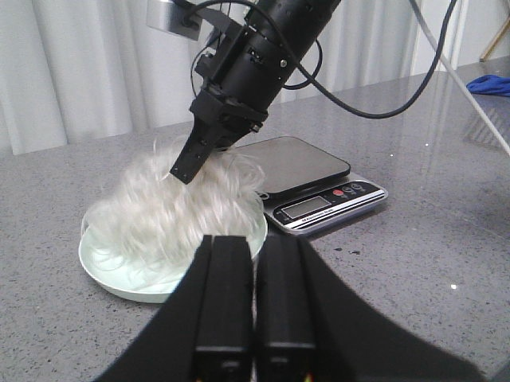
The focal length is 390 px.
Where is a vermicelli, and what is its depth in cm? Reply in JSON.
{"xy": [176, 210], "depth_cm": 36.1}
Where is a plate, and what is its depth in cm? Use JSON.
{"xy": [135, 286], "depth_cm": 34.2}
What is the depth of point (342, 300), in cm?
8.1
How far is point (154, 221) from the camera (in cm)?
36.0
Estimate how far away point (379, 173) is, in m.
0.551
